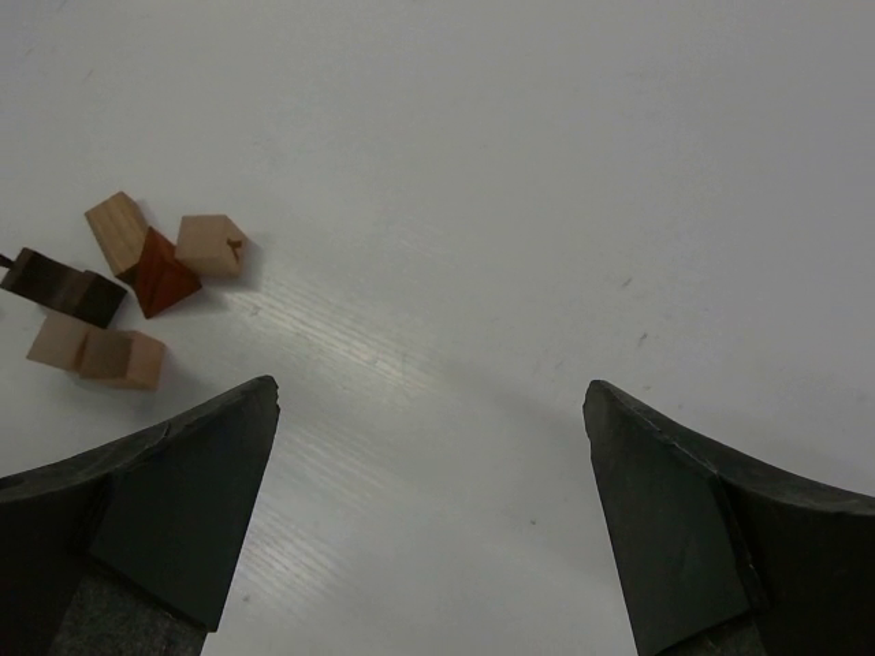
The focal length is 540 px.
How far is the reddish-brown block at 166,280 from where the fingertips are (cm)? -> About 25.1 cm from the reddish-brown block at 166,280.
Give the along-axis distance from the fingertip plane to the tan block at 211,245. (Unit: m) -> Estimated 0.164 m.
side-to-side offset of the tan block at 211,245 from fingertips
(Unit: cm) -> Best guess: 14.1 cm to the left.
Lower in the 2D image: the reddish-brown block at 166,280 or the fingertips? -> The fingertips are lower in the 2D image.
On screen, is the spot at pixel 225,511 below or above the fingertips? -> In the 2D image, the spot at pixel 225,511 is below the fingertips.
